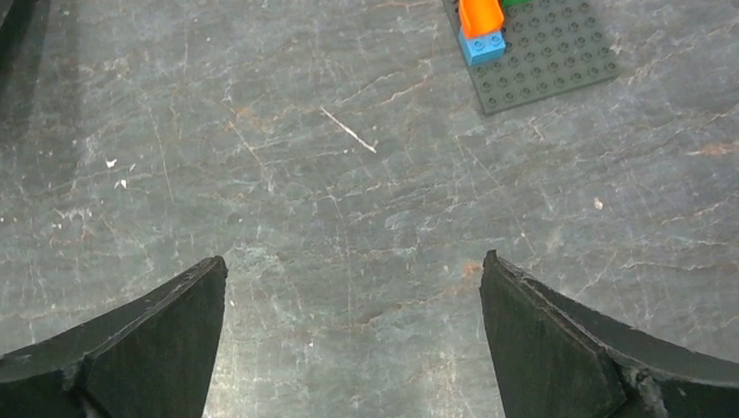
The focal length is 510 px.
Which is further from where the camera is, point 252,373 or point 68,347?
point 252,373

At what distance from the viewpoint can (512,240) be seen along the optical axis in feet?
1.459

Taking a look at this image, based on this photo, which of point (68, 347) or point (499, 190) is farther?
point (499, 190)

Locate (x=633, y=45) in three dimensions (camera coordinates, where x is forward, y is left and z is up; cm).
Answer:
(47.6, -24.5, 15.2)

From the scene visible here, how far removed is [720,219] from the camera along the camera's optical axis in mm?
438

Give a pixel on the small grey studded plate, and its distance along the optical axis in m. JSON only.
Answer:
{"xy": [548, 54], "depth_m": 0.471}

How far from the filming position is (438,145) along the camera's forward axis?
0.466m

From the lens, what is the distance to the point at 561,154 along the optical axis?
0.458 meters

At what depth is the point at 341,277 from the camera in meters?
0.446

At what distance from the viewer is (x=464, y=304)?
1.429 feet

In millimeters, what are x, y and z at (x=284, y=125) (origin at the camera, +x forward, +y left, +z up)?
(480, 81, 79)

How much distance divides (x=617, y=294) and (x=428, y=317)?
159mm

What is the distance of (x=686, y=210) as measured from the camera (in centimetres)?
44.2

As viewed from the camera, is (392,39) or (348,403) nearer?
(348,403)

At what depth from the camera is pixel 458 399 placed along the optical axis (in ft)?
1.378

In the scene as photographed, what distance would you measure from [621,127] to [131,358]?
1.545 ft

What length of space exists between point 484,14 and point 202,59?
0.271m

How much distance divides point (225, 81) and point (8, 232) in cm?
25.2
